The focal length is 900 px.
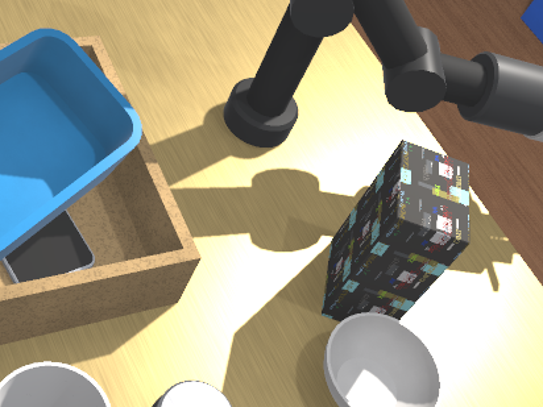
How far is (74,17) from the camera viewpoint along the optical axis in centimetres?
96.4

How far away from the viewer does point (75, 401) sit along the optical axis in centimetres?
63.8

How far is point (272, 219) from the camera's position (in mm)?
890

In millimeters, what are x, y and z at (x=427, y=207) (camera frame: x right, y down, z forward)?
(127, 3, 741)

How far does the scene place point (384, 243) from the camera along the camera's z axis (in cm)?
74.8

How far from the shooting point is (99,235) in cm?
80.5

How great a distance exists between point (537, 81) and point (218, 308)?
382 mm

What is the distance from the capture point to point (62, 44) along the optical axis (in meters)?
0.738

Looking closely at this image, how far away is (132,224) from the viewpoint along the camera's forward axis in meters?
0.824

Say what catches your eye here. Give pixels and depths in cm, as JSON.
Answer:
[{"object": "box", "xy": [398, 235], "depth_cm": 73.8}]

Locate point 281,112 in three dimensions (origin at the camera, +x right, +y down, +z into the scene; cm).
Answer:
(1.0, -9.4, 92.7)

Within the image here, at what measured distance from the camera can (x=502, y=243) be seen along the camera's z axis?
0.982 m
